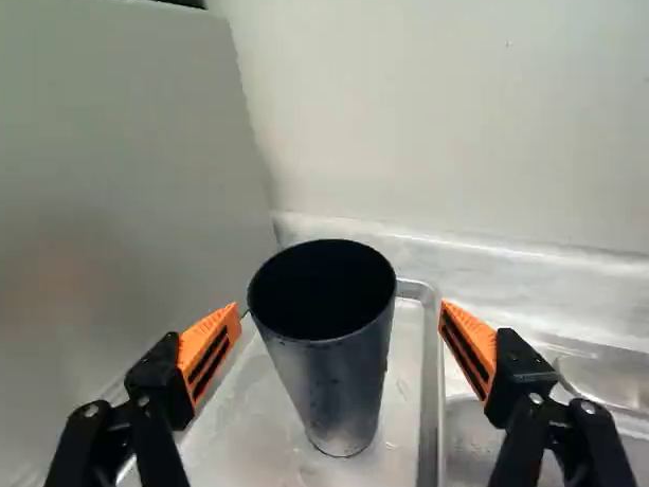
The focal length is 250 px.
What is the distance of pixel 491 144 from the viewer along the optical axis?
26.3cm

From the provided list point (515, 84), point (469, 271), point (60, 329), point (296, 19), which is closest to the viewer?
point (60, 329)

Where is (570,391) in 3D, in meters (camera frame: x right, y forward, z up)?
(0.244, 0.231, -0.147)

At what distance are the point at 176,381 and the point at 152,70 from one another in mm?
203

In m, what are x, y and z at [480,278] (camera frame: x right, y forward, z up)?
(0.200, 0.315, -0.046)

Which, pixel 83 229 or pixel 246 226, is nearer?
pixel 83 229

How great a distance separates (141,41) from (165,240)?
0.14 m

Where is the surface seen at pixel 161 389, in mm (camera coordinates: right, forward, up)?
(-70, 111, -63)

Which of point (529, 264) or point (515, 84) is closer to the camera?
point (515, 84)

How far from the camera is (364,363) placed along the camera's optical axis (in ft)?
0.45

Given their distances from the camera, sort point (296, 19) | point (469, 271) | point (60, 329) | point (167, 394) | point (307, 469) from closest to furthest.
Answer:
point (167, 394)
point (60, 329)
point (307, 469)
point (296, 19)
point (469, 271)

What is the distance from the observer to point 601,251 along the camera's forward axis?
0.878 ft

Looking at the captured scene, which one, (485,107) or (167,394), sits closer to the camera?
(167,394)

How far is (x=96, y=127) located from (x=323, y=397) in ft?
0.70

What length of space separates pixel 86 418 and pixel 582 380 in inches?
15.20

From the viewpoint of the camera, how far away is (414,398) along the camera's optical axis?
0.775 feet

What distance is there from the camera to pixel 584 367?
24.4cm

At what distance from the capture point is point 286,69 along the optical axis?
1.008 feet

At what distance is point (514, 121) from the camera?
246 mm

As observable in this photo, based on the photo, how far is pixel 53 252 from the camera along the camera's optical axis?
15.0cm

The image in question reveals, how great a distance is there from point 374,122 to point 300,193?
0.15 metres

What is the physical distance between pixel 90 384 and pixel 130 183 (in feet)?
0.46

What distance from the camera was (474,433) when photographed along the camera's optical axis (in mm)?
239
